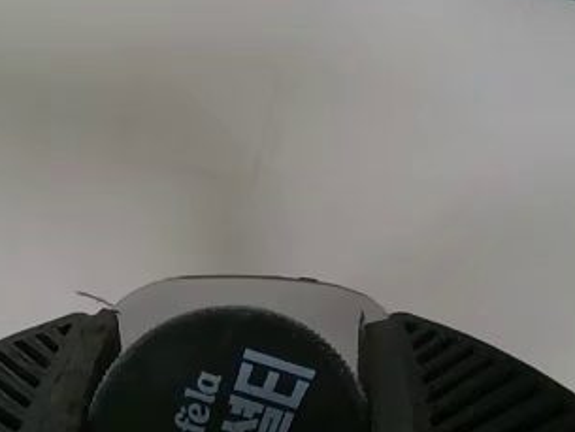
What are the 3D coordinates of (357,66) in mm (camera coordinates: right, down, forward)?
(33, -70, 358)

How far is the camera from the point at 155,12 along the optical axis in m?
0.368

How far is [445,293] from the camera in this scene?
0.325m

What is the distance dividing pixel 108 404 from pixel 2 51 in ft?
1.021

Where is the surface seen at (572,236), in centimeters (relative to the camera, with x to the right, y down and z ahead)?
(12.8, 1.0, 33.2)

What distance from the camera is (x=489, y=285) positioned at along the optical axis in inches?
12.84

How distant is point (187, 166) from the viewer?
0.345m

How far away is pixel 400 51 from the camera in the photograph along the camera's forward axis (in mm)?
360

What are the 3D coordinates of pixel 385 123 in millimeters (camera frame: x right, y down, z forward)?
(46, -42, 349)

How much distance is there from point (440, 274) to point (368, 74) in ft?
0.332

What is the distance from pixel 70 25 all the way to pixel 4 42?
3.3 cm

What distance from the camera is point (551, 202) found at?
337 millimetres

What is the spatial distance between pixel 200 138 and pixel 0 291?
0.113m

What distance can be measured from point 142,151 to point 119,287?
64 mm

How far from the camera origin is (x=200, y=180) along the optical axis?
343mm

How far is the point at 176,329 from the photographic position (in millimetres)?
92

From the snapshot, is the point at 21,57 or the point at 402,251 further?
the point at 21,57

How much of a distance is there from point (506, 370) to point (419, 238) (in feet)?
0.782

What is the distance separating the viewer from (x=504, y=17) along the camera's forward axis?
36.4cm

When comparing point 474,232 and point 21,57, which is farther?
point 21,57
